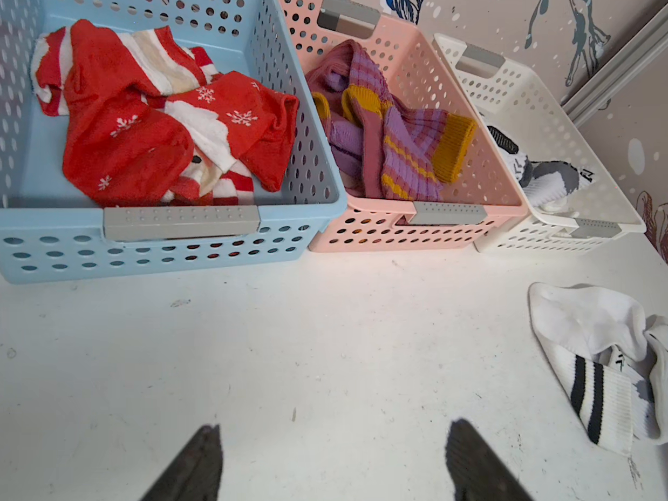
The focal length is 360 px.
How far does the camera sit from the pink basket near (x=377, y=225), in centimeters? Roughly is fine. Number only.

30

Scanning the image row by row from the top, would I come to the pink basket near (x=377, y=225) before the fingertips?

yes

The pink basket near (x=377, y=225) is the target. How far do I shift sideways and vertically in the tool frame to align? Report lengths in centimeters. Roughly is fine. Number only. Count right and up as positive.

4, -5

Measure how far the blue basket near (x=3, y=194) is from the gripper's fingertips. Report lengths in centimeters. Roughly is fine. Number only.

25

